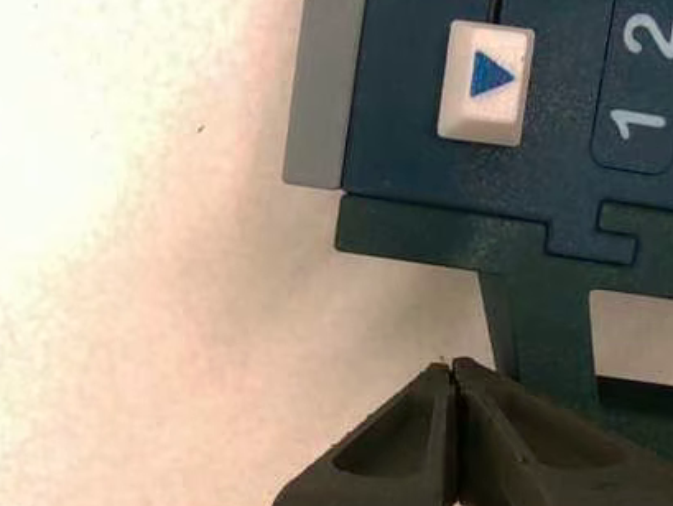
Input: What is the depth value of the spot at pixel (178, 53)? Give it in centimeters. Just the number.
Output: 21.2
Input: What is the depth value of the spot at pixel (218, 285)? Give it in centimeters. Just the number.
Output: 21.8
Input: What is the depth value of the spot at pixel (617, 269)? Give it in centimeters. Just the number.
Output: 12.5
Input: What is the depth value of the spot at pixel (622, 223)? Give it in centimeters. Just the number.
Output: 12.4
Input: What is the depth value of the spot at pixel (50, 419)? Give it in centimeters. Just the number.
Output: 22.6
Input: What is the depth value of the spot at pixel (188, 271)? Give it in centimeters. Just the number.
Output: 21.8
